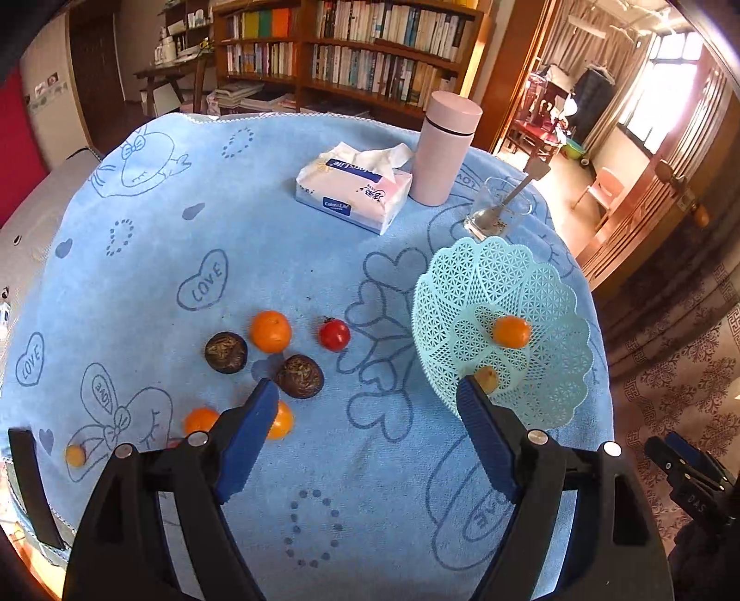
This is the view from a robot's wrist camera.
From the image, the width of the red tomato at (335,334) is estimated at 2.8 cm.
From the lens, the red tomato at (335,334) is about 25.5 cm away.
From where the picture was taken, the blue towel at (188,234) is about 30.6 cm away.
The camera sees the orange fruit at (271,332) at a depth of 24.0 cm.
